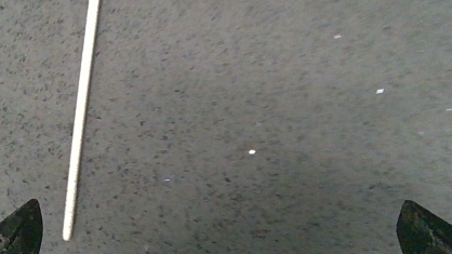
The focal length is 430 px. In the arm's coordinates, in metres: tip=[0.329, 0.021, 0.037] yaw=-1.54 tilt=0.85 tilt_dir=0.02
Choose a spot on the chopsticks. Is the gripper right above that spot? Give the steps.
Chopsticks: at (87, 67)
Spot straight below the gripper: (184, 239)
Offset right in the image: about -0.062 m
Offset up in the image: about 0.101 m
Image right, in the arm's axes = (cos(yaw), sin(yaw)) = (cos(-1.54), sin(-1.54)) = (0.031, -1.000)
Image up, in the arm's axes = (-sin(yaw), cos(yaw)) = (1.000, 0.031)
Move = offset right * image right + offset up * image up = -0.062 * (0.031, -1.000) + 0.101 * (1.000, 0.031) = (0.099, 0.065) m
Goal = tip + move = (0.329, 0.021) + (0.099, 0.065) = (0.428, 0.086) m
Length of the move = sqrt(0.099^2 + 0.065^2) = 0.118 m
Lined up (within 0.02 m)? 0.118 >= 0.02, so no
